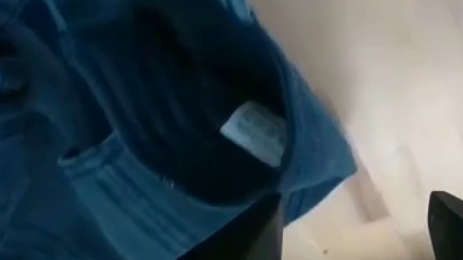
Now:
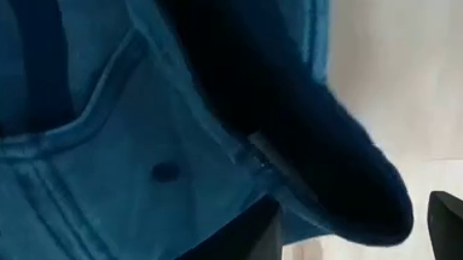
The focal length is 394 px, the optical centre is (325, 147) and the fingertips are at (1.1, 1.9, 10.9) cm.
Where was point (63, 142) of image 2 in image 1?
[117, 144]
